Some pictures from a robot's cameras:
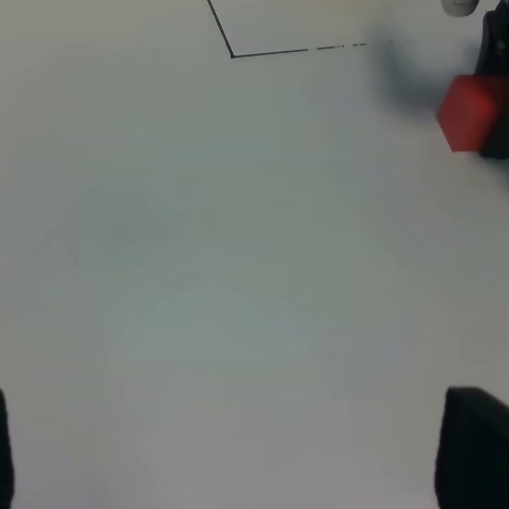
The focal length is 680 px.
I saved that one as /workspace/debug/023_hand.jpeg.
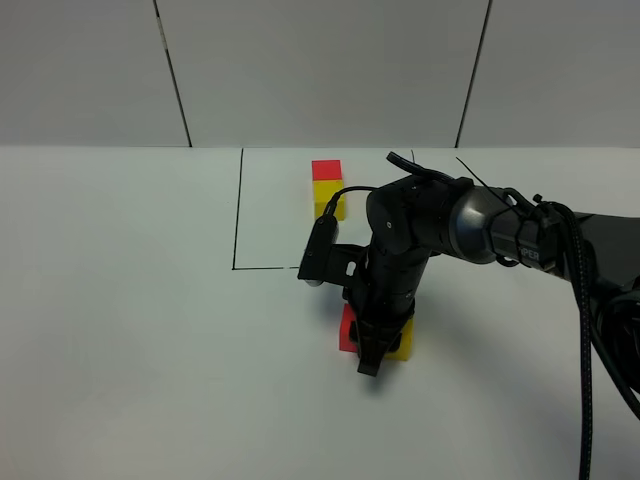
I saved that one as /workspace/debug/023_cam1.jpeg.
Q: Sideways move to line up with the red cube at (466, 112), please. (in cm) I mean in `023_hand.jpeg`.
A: Right 16.9cm
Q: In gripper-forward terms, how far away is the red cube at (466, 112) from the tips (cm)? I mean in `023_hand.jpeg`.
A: 35.6cm
